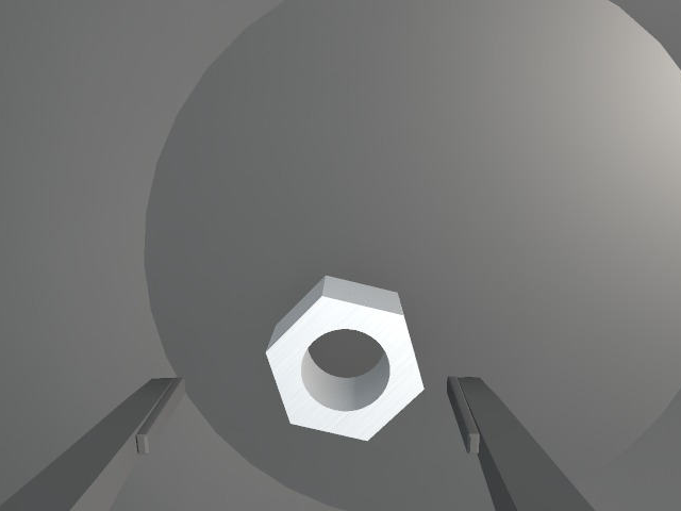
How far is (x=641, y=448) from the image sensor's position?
0.146 m

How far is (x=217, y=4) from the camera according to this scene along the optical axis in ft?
0.395

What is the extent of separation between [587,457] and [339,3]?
0.132 m

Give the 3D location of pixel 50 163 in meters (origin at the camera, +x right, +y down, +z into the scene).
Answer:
(-0.066, -0.021, 0.125)

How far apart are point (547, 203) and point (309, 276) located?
0.198 ft

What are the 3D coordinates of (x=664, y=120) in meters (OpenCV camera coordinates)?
(0.075, -0.031, 0.126)

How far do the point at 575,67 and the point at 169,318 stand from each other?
114 millimetres

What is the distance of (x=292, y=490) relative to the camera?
0.497 ft

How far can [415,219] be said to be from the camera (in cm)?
13.3

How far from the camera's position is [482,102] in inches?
4.97

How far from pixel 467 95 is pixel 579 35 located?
0.090ft

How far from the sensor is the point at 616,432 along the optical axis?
0.477ft

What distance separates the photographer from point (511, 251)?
0.134m

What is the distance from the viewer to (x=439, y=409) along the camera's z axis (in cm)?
14.5
